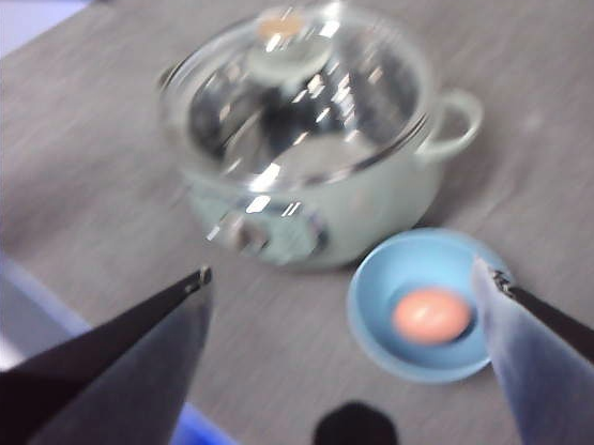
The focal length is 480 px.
the egg located at (432, 316) lateral side vs the fingertips = right
fingertip-to-blue plate located at (419, 258) distance (m) = 0.284
the egg located at (432, 316) up/down from approach axis (gripper frame) (m) = down: 0.156
